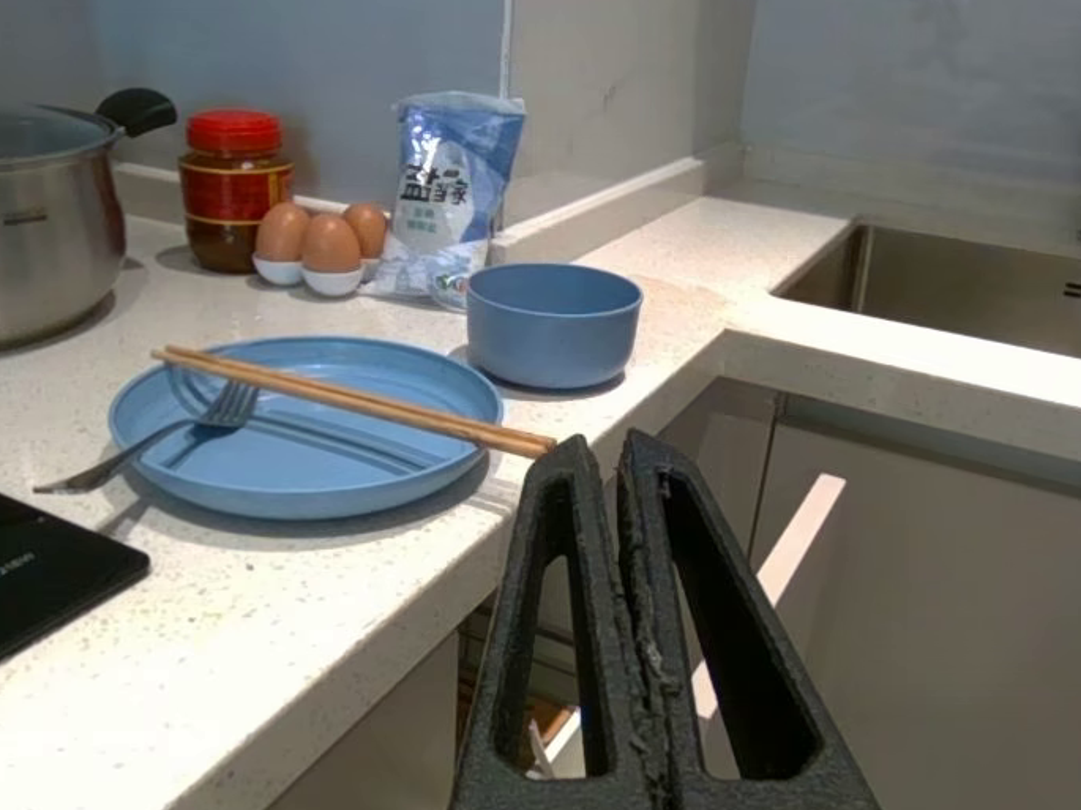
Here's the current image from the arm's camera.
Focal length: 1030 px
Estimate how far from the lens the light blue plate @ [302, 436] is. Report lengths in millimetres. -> Close to 560 mm.
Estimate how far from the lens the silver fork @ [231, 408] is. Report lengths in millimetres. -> Close to 574 mm.
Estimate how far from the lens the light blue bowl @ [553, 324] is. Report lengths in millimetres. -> Close to 617 mm.
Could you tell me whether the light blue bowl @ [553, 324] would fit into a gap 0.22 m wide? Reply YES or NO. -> YES.
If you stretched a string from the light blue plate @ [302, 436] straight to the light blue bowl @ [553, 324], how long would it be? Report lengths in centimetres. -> It's about 16.6 cm.
